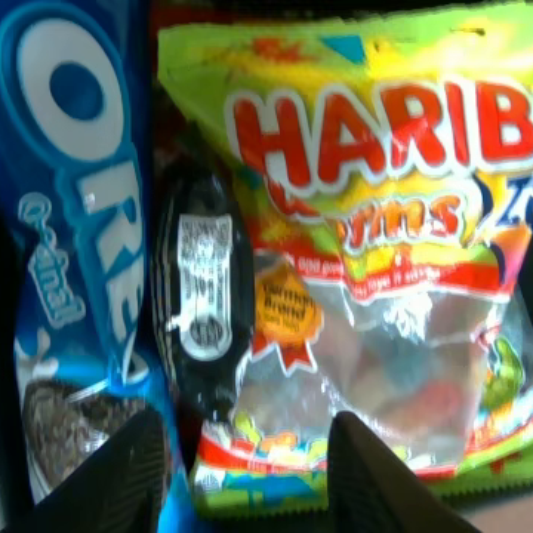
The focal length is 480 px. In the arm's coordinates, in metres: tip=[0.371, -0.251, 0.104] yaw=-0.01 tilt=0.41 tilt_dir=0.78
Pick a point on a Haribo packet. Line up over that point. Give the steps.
Haribo packet: pixel (407, 128)
Going straight down, the gripper lands at: (201, 374)
Offset right in the image ≈ 0.052 m
Offset up in the image ≈ 0.065 m
Image right, in the arm's axes = (cos(yaw), sin(yaw)) = (cos(-0.01), sin(-0.01)) = (1.000, -0.010)
Image up, in the arm's axes = (-sin(yaw), cos(yaw)) = (0.010, 1.000)
Move = offset right × image right + offset up × image up = 0.052 × (1.000, -0.010) + 0.065 × (0.010, 1.000) = (0.053, 0.064) m
Goal = tip + move = (0.371, -0.251) + (0.053, 0.064) = (0.424, -0.187) m
Length of the move = √(0.053² + 0.064²) = 0.083 m
Lined up before moving (within 0.02 m)? 0.083 ≥ 0.02, so no
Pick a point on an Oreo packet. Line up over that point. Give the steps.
Oreo packet: pixel (49, 58)
Going straight down, the gripper lands at: (201, 374)
Offset right in the image ≈ -0.033 m
Offset up in the image ≈ 0.074 m
Image right, in the arm's axes = (cos(yaw), sin(yaw)) = (cos(-0.01), sin(-0.01)) = (1.000, -0.010)
Image up, in the arm's axes = (-sin(yaw), cos(yaw)) = (0.010, 1.000)
Move = offset right × image right + offset up × image up = -0.033 × (1.000, -0.010) + 0.074 × (0.010, 1.000) = (-0.032, 0.074) m
Goal = tip + move = (0.371, -0.251) + (-0.032, 0.074) = (0.339, -0.177) m
Length of the move = √((-0.032)² + 0.074²) = 0.081 m
Lined up before moving (within 0.02 m)? 0.081 ≥ 0.02, so no
